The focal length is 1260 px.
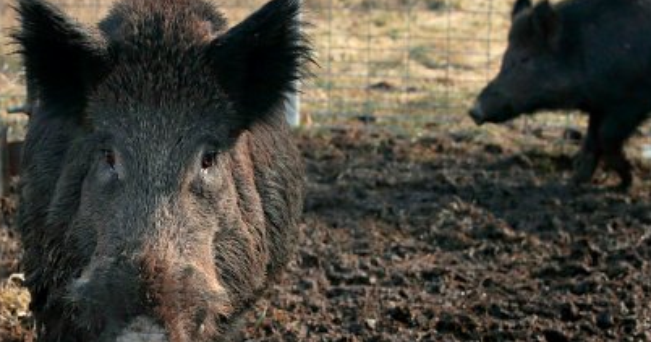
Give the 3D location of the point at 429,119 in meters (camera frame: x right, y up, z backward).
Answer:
(0.84, 0.42, -10.10)

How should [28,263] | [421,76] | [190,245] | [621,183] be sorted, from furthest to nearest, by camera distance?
1. [421,76]
2. [621,183]
3. [28,263]
4. [190,245]

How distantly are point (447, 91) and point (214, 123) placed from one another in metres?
7.25

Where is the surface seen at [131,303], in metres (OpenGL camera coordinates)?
(-0.46, -0.32, -3.01)

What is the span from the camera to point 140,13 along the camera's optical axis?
3807mm

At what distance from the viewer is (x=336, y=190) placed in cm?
778

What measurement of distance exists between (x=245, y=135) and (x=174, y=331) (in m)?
1.18

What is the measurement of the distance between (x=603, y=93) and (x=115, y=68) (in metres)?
5.51

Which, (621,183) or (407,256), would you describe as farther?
(621,183)

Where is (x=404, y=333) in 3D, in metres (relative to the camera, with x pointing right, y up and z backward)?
(0.34, -0.70, -5.40)

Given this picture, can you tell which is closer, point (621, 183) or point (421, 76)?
point (621, 183)

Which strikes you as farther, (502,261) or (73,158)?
(502,261)

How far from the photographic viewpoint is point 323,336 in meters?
5.31

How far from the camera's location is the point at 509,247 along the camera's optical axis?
6.77 metres

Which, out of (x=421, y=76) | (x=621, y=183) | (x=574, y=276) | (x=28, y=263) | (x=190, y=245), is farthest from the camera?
(x=421, y=76)

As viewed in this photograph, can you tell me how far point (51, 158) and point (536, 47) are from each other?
5.52 meters

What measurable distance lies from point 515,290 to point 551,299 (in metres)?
0.21

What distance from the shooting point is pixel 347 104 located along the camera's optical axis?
10157mm

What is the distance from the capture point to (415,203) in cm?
759

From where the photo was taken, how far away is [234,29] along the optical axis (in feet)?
12.0

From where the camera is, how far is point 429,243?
6.86 meters

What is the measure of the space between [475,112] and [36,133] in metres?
5.21

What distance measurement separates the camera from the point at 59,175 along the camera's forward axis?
391cm
